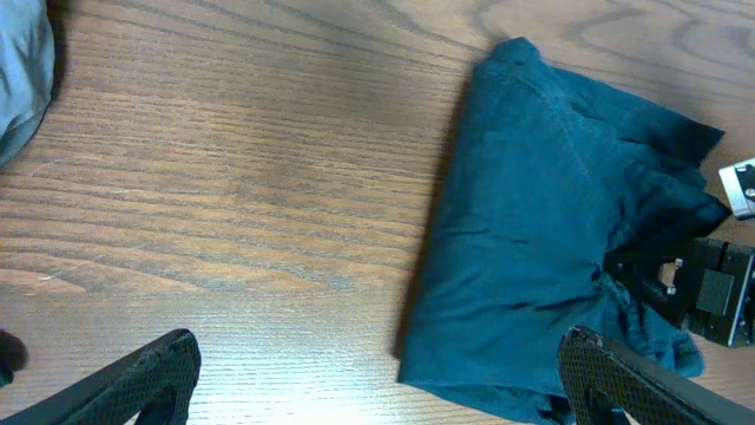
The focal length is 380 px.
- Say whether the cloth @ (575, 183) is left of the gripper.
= No.
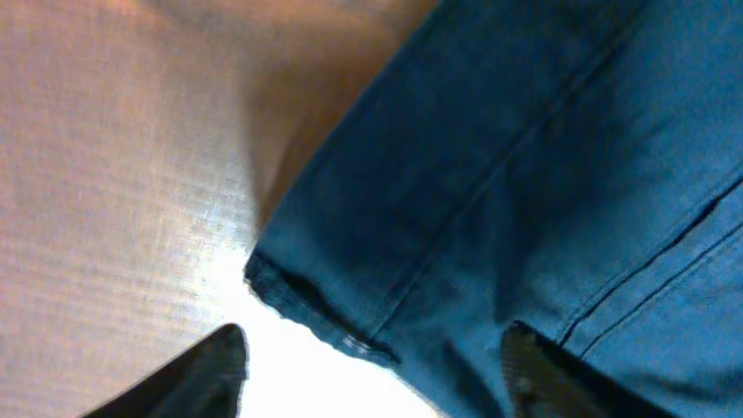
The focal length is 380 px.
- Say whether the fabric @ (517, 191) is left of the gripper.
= No.
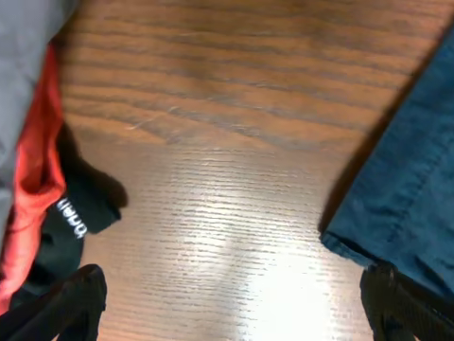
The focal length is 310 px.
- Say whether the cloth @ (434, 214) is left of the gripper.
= No.
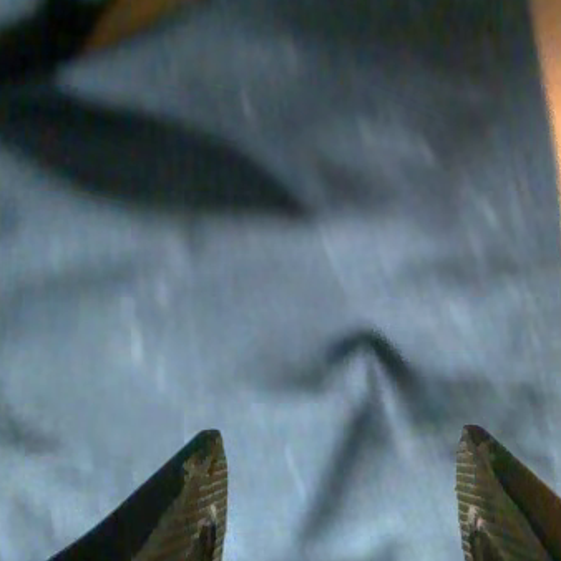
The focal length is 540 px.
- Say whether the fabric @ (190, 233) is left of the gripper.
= Yes.
